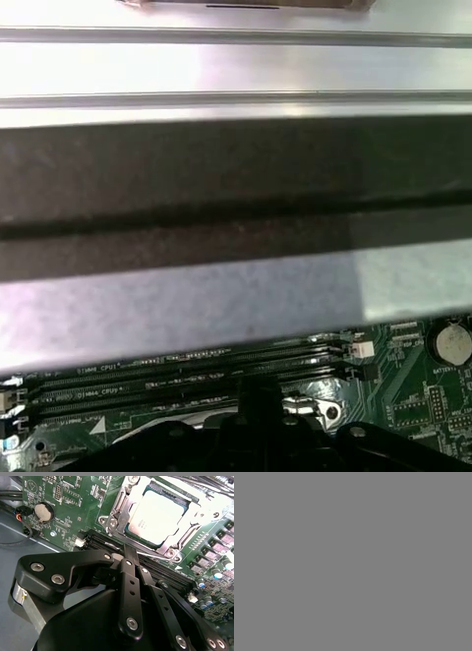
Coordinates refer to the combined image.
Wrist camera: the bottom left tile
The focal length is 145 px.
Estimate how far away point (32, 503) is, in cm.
16.8
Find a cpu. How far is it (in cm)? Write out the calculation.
Pixel: (157, 514)
Edge pixels: (145, 539), (168, 498)
Size in pixels = √((168 − 145)² + (539 − 498)²) = 47 px
True size ≈ 4.4 cm
Distance = focal length × true size / size in pixels = 145 × 4.4 / 47 = 13.6 cm
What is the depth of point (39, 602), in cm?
7.1
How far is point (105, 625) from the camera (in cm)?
6.7
